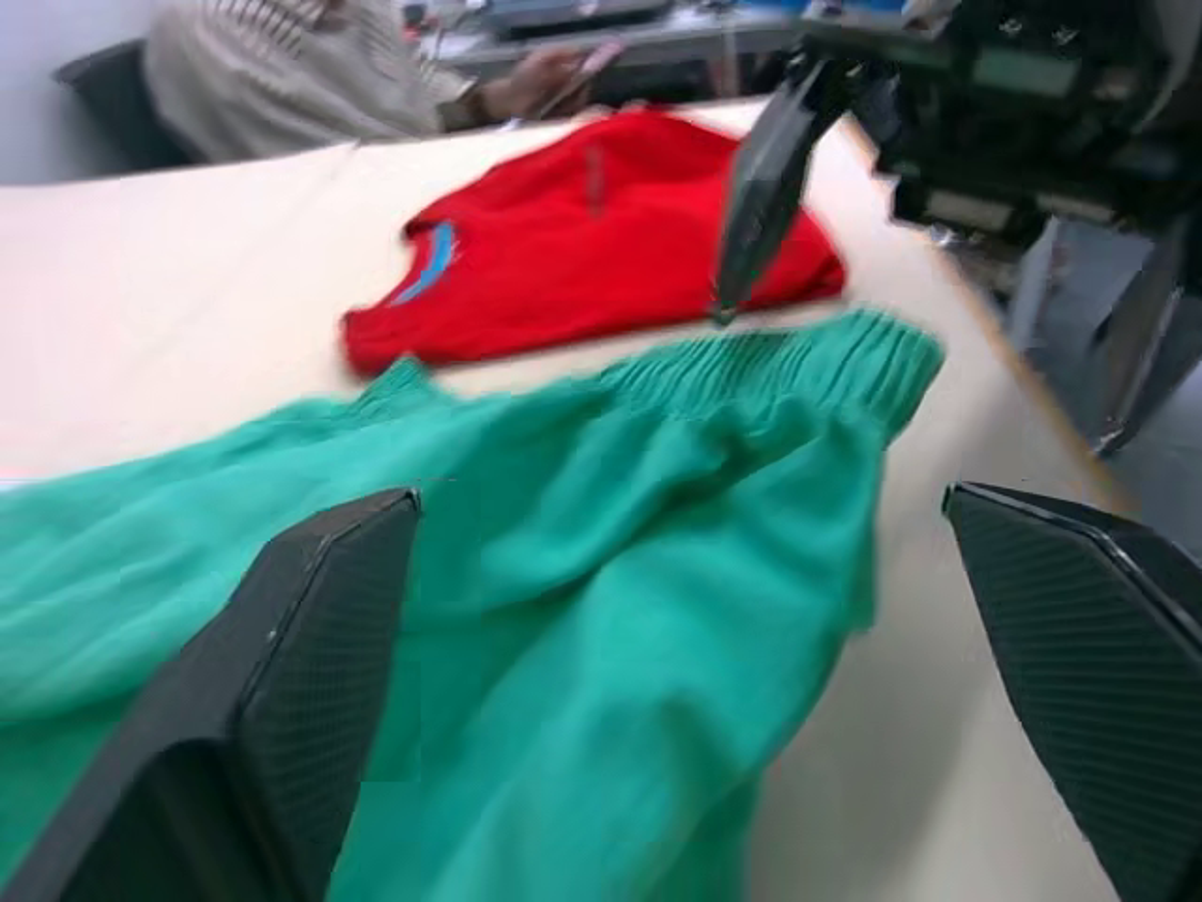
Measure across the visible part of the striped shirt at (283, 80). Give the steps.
Physical span: about 37.0 cm
Endpoints: (147, 80), (462, 80)
Span in pixels = 462 - 147 = 315 px
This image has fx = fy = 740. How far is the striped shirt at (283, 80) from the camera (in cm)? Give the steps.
Depth = focal length * physical span / span in pixels = 740 * 37.0 / 315 = 86.9 cm
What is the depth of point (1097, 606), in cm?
7.1
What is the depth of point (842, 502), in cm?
14.6
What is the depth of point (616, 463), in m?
0.170
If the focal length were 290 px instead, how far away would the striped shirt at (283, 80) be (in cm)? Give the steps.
Depth = focal length * physical span / span in pixels = 290 * 37.0 / 315 = 34.1 cm
